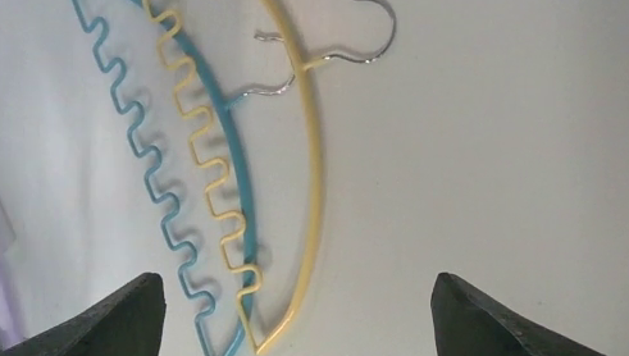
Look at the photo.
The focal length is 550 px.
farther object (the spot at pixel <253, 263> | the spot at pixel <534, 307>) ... the spot at pixel <253, 263>
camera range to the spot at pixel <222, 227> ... 48.9 centimetres
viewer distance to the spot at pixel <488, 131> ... 38.2 centimetres
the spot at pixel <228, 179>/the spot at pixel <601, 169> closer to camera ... the spot at pixel <601, 169>
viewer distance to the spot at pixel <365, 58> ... 42.4 centimetres
